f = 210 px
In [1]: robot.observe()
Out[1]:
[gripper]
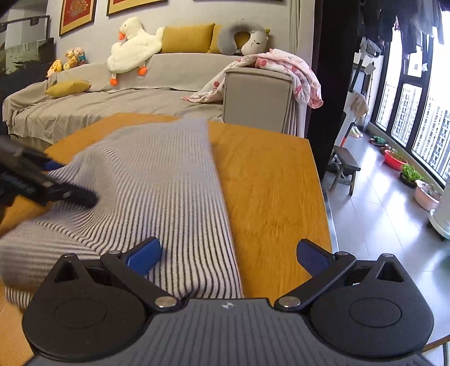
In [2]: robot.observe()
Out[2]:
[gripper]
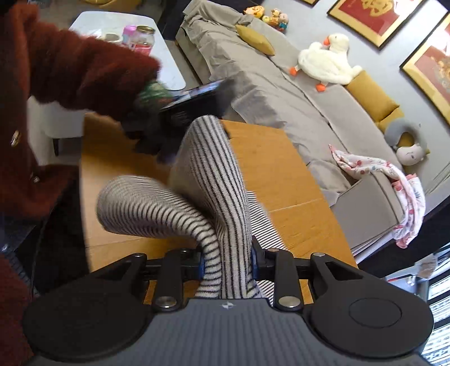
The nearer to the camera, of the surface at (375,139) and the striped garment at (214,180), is the striped garment at (214,180).
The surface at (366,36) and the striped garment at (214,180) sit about 196.1 cm from each other.
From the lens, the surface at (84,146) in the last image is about 28.0 cm away.
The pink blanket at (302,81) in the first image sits 72.6 cm from the camera.
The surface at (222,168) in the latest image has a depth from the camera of 10.2 cm.
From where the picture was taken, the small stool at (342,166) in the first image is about 119.8 cm away.
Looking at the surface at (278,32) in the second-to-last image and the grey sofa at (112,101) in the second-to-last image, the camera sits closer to the grey sofa at (112,101) in the second-to-last image.
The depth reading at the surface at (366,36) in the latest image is 107.7 cm.
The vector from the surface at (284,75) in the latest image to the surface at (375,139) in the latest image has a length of 90.2 cm.
